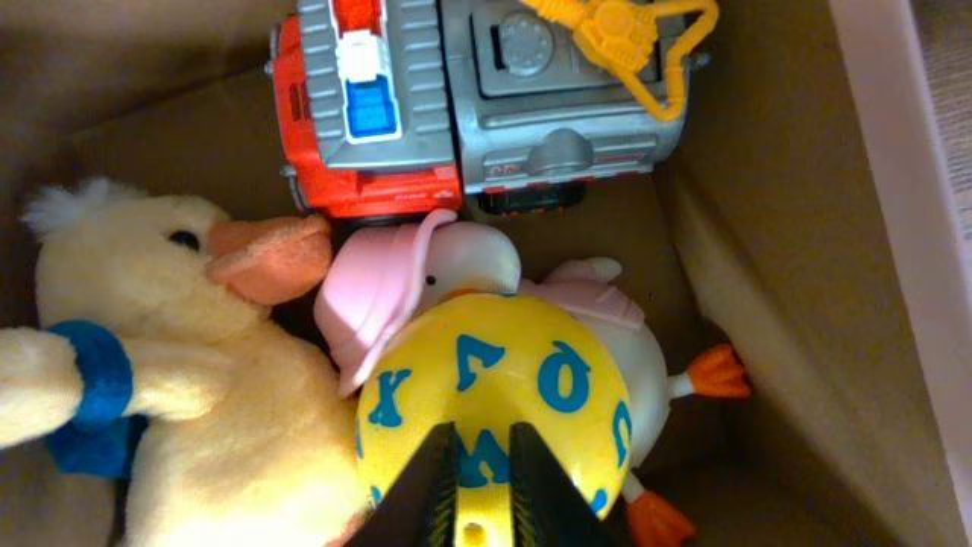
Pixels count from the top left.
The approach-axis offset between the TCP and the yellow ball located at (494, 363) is 1.0 centimeters.
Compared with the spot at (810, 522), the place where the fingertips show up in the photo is higher.
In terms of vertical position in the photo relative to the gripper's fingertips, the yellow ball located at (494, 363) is further up.
